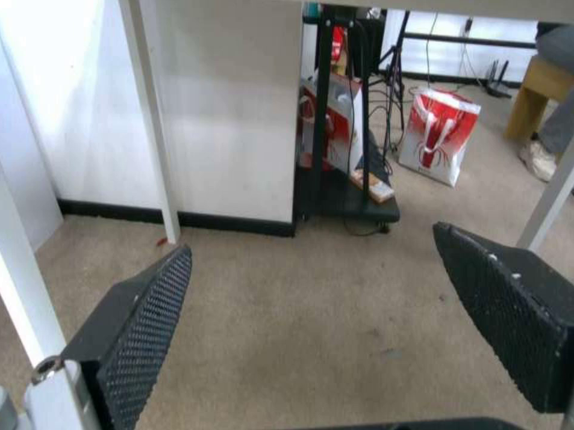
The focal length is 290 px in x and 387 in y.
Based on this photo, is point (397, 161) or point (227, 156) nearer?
point (227, 156)

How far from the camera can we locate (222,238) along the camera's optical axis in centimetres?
107.4

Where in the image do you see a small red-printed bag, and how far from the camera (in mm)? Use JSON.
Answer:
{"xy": [439, 133], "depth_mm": 1365}

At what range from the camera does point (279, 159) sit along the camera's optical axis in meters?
0.974

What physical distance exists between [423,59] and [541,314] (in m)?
3.068

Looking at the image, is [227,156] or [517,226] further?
[517,226]

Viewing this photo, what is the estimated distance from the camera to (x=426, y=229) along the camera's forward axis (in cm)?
118.4

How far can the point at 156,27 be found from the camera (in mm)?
819

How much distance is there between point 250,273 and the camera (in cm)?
96.3

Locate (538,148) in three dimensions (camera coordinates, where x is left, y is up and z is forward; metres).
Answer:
(-1.396, 0.276, 1.606)

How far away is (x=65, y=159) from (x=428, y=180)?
1.558 meters

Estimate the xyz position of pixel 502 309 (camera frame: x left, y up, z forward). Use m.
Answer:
(-0.062, -0.020, 0.083)

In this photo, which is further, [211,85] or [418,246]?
[418,246]

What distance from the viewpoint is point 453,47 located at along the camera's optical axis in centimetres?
259.7

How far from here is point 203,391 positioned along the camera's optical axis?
2.279ft

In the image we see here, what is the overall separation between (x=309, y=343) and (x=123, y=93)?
0.806m

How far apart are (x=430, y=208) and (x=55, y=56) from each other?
56.75 inches

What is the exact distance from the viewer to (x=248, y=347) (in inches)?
30.76
